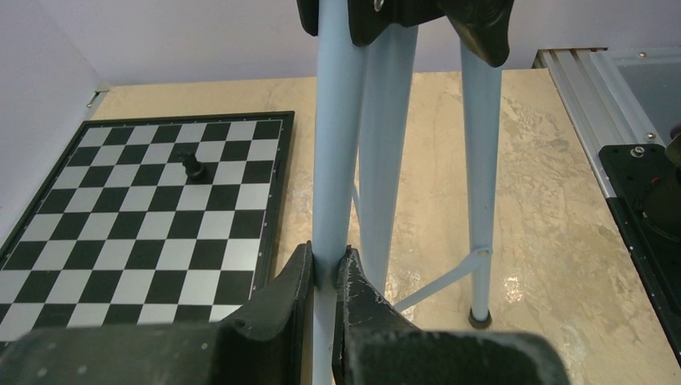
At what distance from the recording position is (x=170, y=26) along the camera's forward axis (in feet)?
1.675

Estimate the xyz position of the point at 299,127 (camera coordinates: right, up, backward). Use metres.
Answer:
(-0.065, 0.095, -0.485)

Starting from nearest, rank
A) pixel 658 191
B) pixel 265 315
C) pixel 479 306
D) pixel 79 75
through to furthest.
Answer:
1. pixel 265 315
2. pixel 479 306
3. pixel 658 191
4. pixel 79 75

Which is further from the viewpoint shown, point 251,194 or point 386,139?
point 251,194

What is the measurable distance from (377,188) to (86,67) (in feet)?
2.078

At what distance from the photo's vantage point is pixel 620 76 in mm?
483

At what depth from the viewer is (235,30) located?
0.513 m

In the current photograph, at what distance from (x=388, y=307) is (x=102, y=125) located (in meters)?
0.561

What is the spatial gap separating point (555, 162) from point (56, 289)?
577 mm

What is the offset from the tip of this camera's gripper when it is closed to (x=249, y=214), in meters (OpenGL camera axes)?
(-0.100, 0.003, -0.239)

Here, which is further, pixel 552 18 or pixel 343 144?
pixel 552 18

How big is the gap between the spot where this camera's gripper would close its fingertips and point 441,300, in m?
0.229

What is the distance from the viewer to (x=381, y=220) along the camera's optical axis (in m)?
0.174

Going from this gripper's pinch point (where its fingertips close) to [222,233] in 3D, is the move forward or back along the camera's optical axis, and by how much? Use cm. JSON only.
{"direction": "forward", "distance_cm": 22.8}

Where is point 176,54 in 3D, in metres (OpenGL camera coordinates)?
(-0.271, 0.226, -0.547)

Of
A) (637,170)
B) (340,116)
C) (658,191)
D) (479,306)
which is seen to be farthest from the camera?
(637,170)

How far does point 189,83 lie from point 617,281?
63.1 centimetres

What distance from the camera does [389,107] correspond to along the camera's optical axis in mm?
128

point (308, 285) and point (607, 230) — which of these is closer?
point (308, 285)

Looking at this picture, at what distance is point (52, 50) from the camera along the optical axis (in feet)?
1.656

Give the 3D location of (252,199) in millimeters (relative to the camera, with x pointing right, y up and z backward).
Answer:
(-108, -4, -399)

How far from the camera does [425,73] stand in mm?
530

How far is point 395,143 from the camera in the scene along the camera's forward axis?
0.140 m

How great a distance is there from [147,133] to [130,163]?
53 millimetres

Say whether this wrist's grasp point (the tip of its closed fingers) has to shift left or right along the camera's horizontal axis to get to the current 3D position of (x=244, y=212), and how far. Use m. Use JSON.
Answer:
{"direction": "left", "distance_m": 0.106}

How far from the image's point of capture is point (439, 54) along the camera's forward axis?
1.768 ft

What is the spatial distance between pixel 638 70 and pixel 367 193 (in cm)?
55.4
